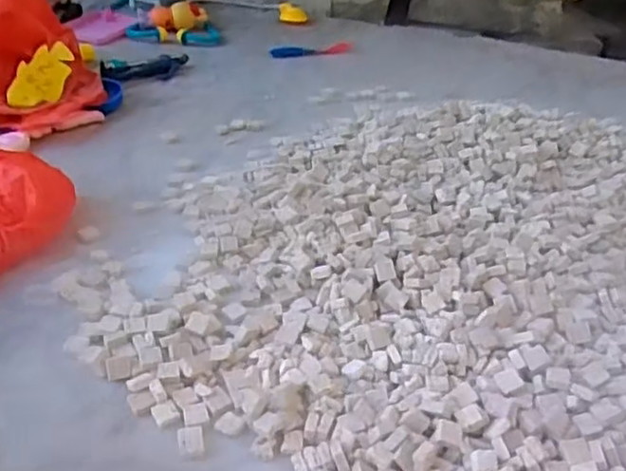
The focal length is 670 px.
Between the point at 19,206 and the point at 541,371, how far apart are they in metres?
0.43

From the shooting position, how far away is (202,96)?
2.845 ft

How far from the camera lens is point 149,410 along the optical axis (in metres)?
0.44

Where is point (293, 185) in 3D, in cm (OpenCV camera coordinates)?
(-1.8, -4.7, 63.2)

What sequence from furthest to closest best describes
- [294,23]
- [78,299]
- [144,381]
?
[294,23]
[78,299]
[144,381]

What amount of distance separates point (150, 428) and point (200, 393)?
40 millimetres

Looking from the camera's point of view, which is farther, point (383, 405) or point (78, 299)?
point (78, 299)

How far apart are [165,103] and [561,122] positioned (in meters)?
0.48

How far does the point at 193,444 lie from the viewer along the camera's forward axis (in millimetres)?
426

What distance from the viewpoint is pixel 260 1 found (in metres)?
1.13

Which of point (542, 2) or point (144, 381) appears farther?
point (542, 2)

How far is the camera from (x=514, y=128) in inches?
28.98

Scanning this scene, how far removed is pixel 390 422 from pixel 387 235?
186mm

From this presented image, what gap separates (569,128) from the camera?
748 millimetres

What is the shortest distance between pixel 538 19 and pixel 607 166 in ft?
1.87

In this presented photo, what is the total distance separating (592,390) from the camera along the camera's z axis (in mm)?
439

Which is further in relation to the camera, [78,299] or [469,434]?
[78,299]

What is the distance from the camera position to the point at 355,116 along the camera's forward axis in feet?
2.68

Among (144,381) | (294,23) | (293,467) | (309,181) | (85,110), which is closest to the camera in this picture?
(293,467)

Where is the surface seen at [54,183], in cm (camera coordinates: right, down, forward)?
(-22.1, -4.4, 57.4)

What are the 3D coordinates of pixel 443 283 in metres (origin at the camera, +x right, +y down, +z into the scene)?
(0.102, 0.038, 0.525)

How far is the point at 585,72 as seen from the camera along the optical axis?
1.08 m

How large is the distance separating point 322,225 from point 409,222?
0.08 metres
